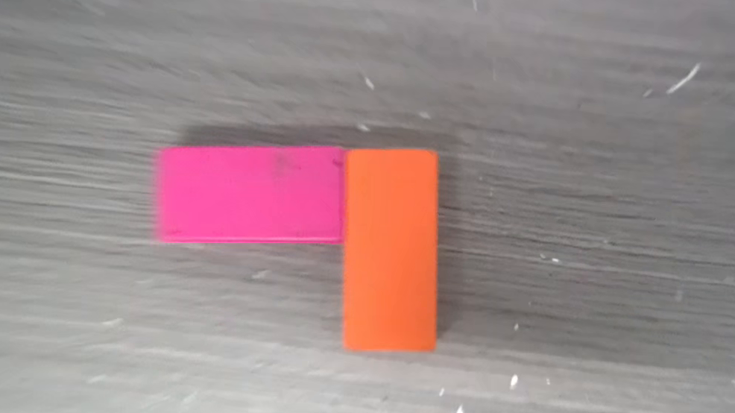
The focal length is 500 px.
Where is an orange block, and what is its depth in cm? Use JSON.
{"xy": [391, 180], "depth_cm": 15.5}
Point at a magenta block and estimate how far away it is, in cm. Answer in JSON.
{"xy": [232, 195], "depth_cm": 15.7}
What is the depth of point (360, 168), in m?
0.155
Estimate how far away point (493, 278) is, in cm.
17.0
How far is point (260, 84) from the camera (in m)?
0.171
